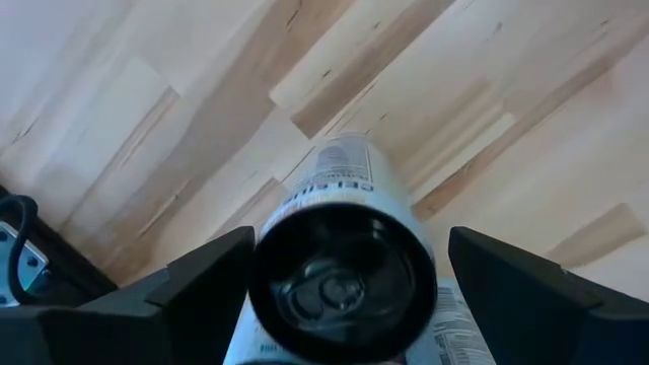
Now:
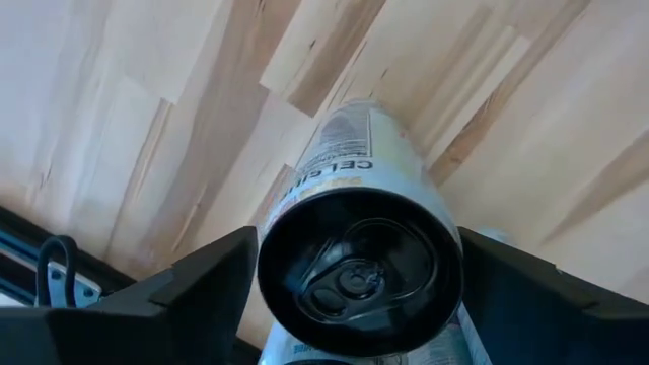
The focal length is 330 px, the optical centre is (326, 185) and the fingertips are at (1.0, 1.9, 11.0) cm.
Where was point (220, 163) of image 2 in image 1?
[210, 162]
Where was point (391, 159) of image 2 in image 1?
[388, 188]
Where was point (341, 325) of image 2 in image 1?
[315, 331]
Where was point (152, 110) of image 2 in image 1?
[157, 94]
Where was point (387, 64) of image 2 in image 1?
[387, 110]
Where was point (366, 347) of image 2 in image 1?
[334, 358]
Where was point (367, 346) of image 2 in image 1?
[337, 354]
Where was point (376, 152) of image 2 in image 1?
[376, 179]
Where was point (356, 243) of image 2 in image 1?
[344, 255]
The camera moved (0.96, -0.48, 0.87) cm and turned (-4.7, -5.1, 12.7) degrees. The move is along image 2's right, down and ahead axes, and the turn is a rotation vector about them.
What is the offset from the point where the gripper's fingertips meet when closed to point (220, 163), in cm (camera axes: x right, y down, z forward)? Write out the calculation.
Match in image 1: (210, 162)
Lens distortion: small
Without the rotation = (210, 162) rotated by (4.7, 5.1, -12.7) degrees = (236, 158)
Disparity in x = 236 - 220 = 16 px
Pixels from centre = 236 - 326 = -90 px
Depth = (focal length * move right - pixels from centre * move ahead) / disparity = (330 * 0.96 - (-90) * 0.87) / 16 = (316.8 - (-78.3)) / 16 = 395.1 / 16 = 24.7 cm
Right of the camera = (x - centre x) * depth / focal length = (220 - 326) * 24.7 / 330 = -7.9 cm
Down from the camera = (y - centre y) * depth / focal length = (163 - 185) * 24.7 / 330 = -1.6 cm
From the fingertips = (right, down, depth) - fingertips = (-7.9, -1.6, 24.7) - (1.0, 1.9, 11.0) = (-8.9, -3.5, 13.7) cm
If I closed now, would that point be between the fingertips? no
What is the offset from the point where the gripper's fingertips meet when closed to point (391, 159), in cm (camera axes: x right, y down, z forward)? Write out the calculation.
Match in image 1: (388, 188)
Lens distortion: small
Without the rotation = (388, 188) rotated by (4.7, 5.1, -12.7) degrees = (415, 143)
Disparity in x = 415 - 391 = 24 px
Pixels from centre = 415 - 326 = 89 px
Depth = (focal length * move right - pixels from centre * move ahead) / disparity = (330 * 0.96 - 89 * 0.87) / 24 = (316.8 - 77.43) / 24 = 239.37 / 24 = 10.0 cm
Right of the camera = (x - centre x) * depth / focal length = (391 - 326) * 10.0 / 330 = 2.0 cm
Down from the camera = (y - centre y) * depth / focal length = (159 - 185) * 10.0 / 330 = -0.8 cm
From the fingertips = (right, down, depth) - fingertips = (2.0, -0.8, 10.0) - (1.0, 1.9, 11.0) = (1.0, -2.7, -1.0) cm
If I closed now, would that point be between the fingertips? no
